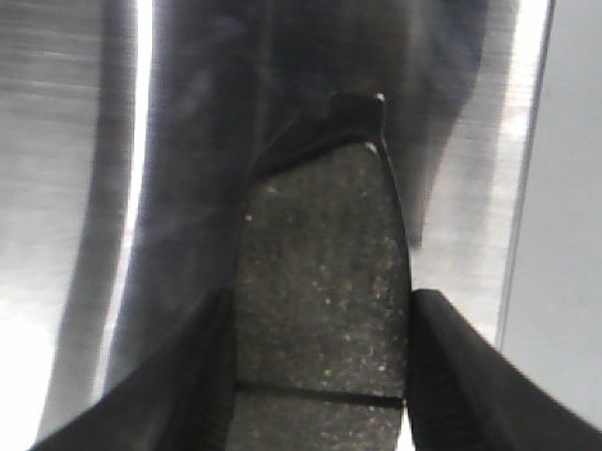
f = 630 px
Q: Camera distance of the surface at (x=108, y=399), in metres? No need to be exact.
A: Roughly 0.09m.
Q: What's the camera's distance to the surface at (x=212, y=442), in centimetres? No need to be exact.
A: Depth: 10cm.
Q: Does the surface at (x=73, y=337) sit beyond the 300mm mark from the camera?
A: no
